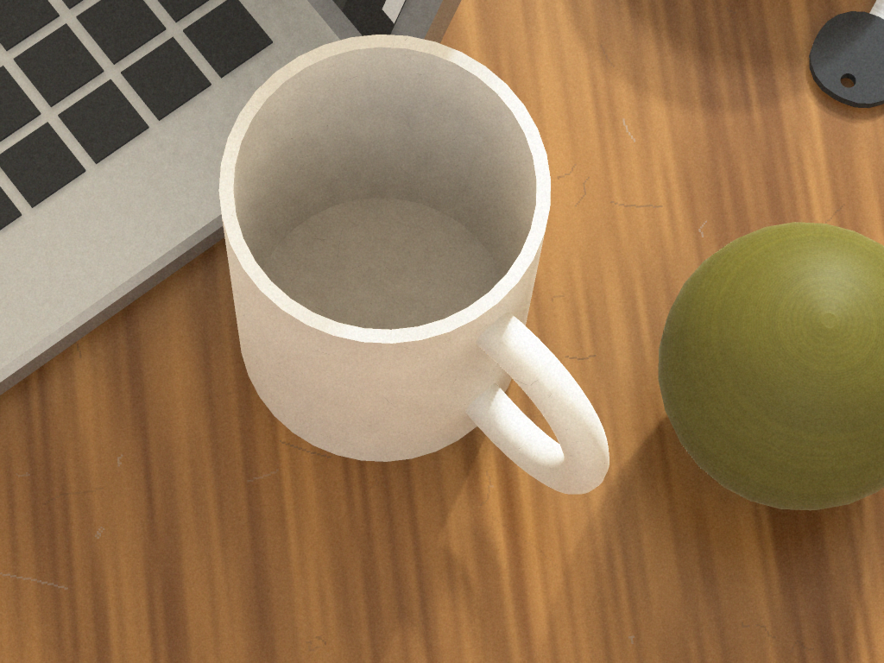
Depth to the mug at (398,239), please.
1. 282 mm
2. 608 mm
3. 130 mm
2. 608 mm
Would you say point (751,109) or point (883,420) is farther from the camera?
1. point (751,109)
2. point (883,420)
1. point (751,109)
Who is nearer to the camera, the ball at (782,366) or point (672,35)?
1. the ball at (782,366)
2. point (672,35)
1. the ball at (782,366)
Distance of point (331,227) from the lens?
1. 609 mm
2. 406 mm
1. 609 mm
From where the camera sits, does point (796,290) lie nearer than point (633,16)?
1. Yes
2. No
1. Yes
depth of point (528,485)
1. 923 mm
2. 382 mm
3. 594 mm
3. 594 mm
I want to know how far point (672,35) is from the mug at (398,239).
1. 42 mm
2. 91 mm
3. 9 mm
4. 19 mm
2. 91 mm
